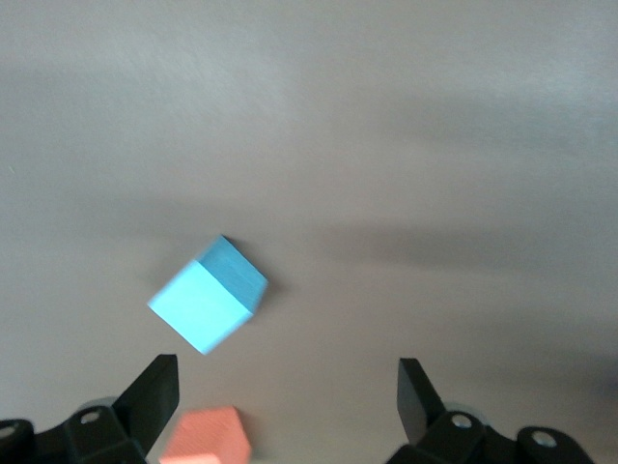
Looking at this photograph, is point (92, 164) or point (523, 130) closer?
point (523, 130)

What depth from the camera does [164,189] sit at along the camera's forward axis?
321mm

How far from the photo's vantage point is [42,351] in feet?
1.296

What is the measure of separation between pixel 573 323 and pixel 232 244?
314 millimetres

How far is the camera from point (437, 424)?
105 mm

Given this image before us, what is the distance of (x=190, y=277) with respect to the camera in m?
0.285

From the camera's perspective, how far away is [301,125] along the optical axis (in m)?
0.294

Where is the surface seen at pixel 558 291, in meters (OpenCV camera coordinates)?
(0.215, 0.048, 0.323)

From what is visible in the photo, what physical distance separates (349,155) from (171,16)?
167mm

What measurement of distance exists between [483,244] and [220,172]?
0.229m

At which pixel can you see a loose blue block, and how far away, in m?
[207,301], 0.290 m

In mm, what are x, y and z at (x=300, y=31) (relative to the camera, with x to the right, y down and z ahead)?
(-8, -149, 271)

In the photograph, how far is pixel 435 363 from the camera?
0.359m

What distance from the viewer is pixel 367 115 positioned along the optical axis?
0.287 meters

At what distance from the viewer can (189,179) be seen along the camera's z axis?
1.038 feet

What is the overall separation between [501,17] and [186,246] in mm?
304

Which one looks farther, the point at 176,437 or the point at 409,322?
the point at 176,437

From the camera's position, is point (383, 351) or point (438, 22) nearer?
point (438, 22)
